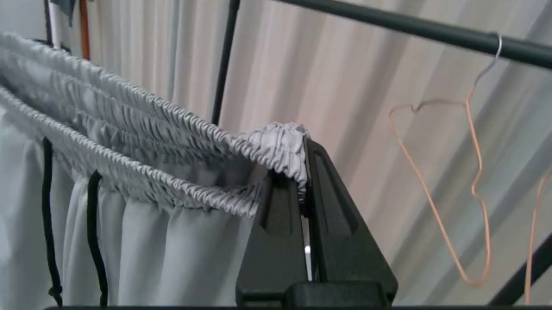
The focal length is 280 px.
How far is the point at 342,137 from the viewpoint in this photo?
50.51 inches

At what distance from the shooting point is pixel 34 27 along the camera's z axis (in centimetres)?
335.8

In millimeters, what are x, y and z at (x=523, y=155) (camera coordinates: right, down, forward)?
(801, 1, 881)

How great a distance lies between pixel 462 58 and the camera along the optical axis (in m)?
0.952

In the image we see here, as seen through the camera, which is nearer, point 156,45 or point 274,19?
point 274,19

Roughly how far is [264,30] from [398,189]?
3.543 ft

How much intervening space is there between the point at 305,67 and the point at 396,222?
0.846 meters

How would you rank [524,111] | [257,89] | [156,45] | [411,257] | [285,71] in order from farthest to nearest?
1. [156,45]
2. [257,89]
3. [285,71]
4. [411,257]
5. [524,111]

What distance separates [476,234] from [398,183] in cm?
32.7

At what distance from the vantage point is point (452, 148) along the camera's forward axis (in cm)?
101.5

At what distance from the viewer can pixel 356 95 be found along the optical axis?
1223 millimetres

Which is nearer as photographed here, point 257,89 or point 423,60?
point 423,60

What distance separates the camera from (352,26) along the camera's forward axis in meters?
1.167

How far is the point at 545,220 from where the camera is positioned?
0.885 meters

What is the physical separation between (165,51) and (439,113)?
180.4cm

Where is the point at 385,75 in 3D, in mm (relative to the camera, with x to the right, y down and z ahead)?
(460, -329, 1143)

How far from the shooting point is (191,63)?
1.917 m

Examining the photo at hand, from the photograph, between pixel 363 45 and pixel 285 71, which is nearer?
pixel 363 45

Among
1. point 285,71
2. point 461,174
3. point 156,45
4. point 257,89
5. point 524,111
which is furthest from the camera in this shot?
point 156,45

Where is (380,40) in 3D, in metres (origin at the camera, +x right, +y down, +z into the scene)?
(0.433, -0.465, 1.118)

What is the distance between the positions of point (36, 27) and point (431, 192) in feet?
14.774

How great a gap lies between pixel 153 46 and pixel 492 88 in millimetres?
2107

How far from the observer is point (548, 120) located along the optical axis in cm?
82.9
